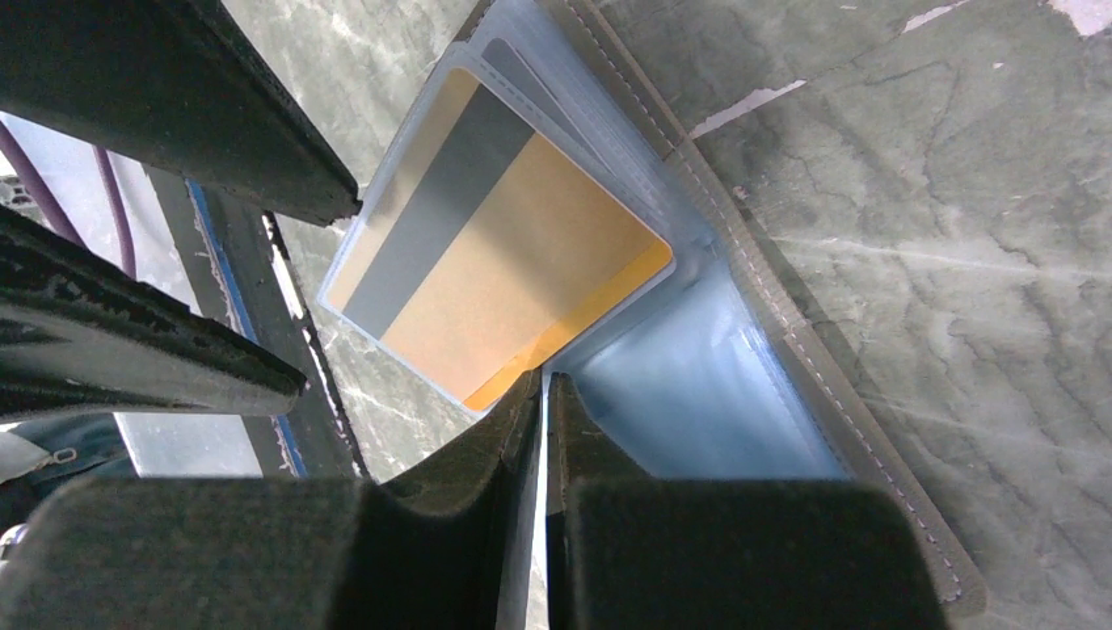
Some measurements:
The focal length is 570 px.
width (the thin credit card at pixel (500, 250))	5.5 cm
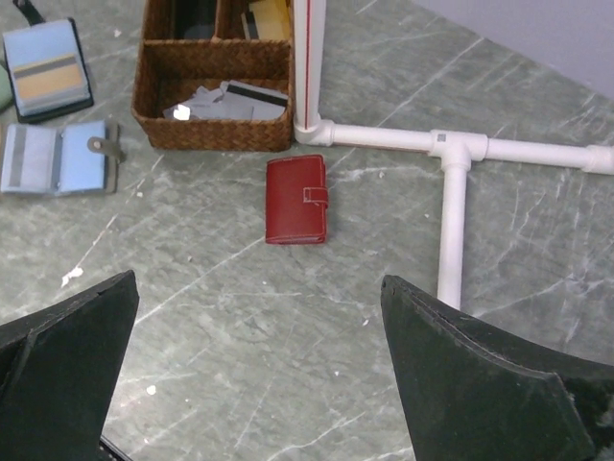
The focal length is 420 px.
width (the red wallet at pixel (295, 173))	7.6 cm
